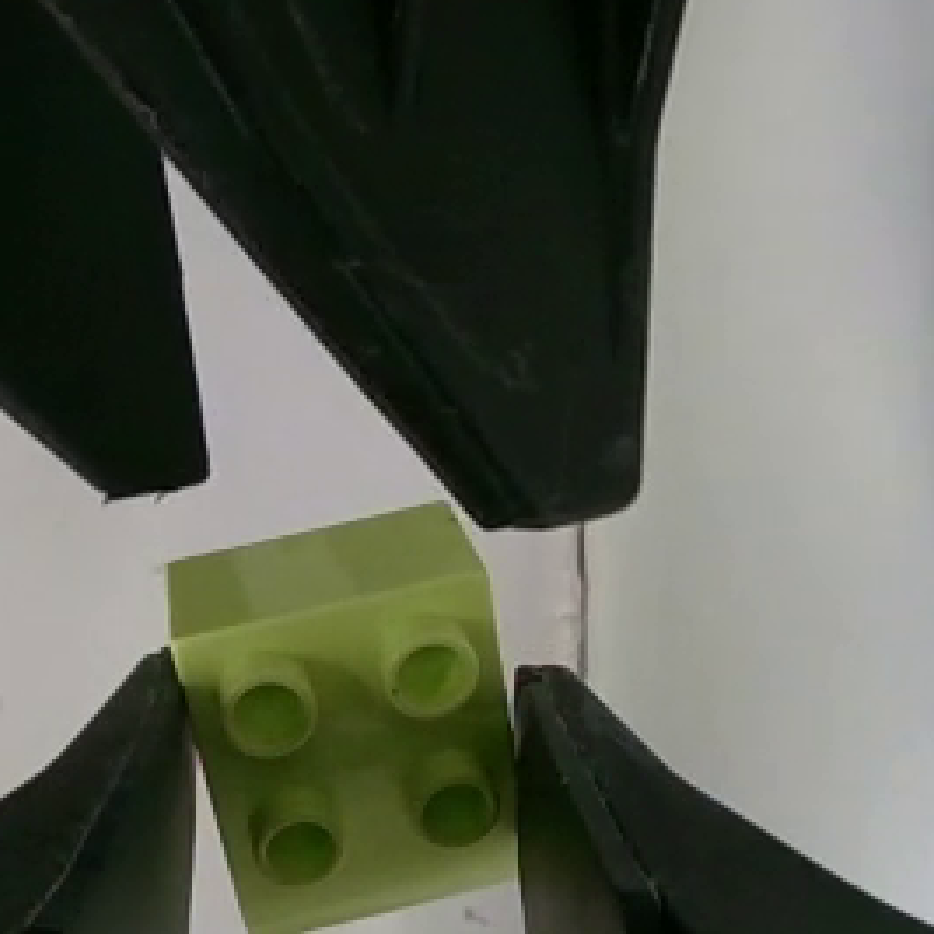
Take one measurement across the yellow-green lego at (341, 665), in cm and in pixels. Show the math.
Physical span ≈ 4.0 cm
Edge pixels: (311, 534), (398, 906)
Apparent span = √((398 − 311)² + (906 − 534)²) = 382 px
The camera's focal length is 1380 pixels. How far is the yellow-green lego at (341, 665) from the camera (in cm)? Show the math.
Distance = focal length × physical span / apparent span = 1380 × 4.0 / 382 = 14.5 cm
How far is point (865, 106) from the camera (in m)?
0.379
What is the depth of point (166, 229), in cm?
15.3
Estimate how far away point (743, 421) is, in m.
0.396
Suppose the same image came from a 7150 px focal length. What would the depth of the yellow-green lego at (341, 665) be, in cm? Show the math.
Distance = focal length × physical span / apparent span = 7150 × 4.0 / 382 = 74.9 cm
